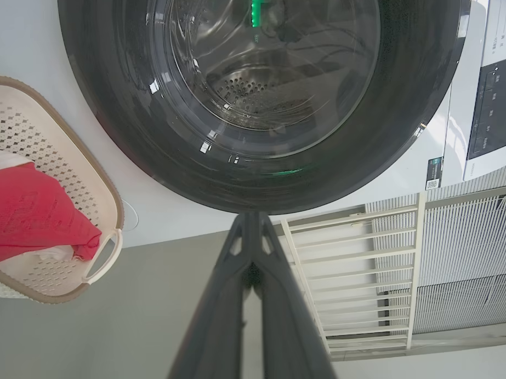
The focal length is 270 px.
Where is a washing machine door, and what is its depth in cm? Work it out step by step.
Pixel: (119, 121)
Opposite edges: (86, 99), (442, 99)
Apparent span = 442 − 86 = 356 px
True span ≈ 49.0 cm
Depth = focal length × true span ÷ apparent span = 270 × 49.0 ÷ 356 = 37.2 cm
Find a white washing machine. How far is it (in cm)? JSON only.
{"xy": [9, 34], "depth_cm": 36.6}
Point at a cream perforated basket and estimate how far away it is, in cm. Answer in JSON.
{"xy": [49, 148], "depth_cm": 45.2}
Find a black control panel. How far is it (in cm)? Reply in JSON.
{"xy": [497, 99], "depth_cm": 39.2}
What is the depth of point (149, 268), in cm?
79.4
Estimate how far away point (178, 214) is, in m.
0.56
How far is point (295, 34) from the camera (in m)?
0.38
